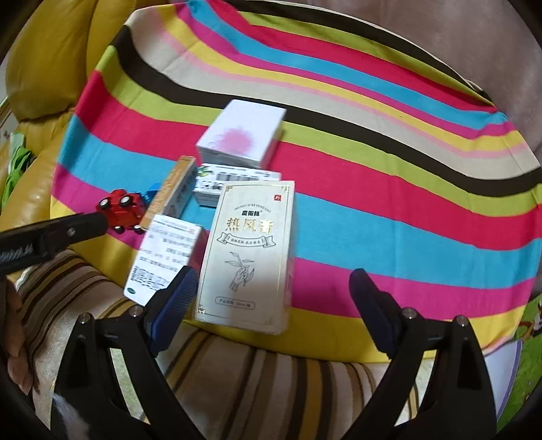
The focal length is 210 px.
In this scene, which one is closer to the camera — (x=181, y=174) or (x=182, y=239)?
(x=182, y=239)

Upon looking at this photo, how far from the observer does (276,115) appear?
0.208 metres

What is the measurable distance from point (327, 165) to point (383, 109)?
0.223 m

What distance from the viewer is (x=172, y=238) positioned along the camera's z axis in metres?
0.130

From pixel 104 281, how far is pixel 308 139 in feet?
0.898

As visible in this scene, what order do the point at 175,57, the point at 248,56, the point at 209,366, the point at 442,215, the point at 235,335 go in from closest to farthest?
the point at 209,366 → the point at 235,335 → the point at 442,215 → the point at 175,57 → the point at 248,56

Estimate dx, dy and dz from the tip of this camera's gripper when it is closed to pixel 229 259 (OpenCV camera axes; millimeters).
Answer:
(-27, -9, -13)

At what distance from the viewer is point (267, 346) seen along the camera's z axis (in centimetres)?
13.7

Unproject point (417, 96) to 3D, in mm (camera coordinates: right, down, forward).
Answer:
(346, -275, 356)

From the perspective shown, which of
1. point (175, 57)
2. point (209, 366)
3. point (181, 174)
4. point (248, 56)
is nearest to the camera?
point (209, 366)

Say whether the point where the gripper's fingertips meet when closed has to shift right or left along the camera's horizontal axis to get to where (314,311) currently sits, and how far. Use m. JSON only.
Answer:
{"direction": "right", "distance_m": 0.032}

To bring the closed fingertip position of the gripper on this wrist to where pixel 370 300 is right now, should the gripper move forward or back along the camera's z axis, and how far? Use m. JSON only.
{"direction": "back", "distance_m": 0.049}

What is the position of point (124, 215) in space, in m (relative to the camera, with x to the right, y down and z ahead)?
(-0.133, 0.004, 0.151)

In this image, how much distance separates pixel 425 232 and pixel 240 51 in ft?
1.577

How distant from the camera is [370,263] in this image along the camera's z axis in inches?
6.93

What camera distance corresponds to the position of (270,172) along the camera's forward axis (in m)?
0.182

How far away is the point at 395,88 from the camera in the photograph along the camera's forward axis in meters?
0.364

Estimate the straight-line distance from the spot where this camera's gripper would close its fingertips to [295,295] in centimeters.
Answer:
4.6

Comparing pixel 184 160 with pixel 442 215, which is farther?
pixel 442 215

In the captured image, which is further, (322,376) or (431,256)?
(431,256)

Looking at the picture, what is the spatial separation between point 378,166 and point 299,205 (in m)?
0.128

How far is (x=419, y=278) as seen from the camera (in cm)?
17.1

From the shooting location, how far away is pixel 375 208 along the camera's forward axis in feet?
0.678

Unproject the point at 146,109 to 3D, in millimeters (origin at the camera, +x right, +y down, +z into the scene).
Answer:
(-193, -154, 245)

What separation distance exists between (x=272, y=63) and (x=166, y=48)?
223 millimetres

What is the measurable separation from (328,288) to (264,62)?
17.10 inches

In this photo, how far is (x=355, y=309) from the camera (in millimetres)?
155
